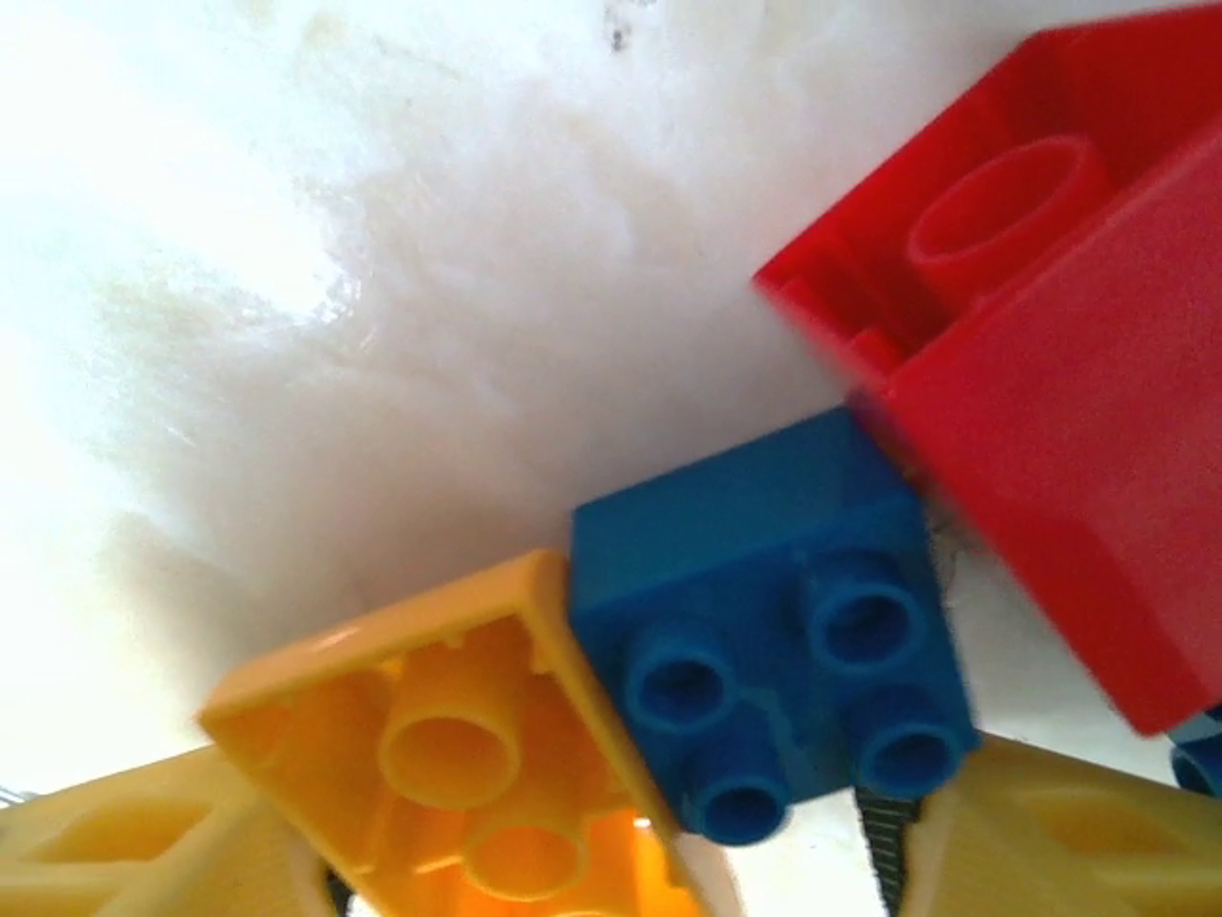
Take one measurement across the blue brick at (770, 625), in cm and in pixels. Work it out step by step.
Real size: about 3.4 cm
Edges: (706, 459), (834, 791)
Apparent size = sqrt((834 - 706)^2 + (791 - 459)^2) = 356 px
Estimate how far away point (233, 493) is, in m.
0.079
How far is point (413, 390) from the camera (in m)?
0.075
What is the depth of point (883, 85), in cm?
6.4
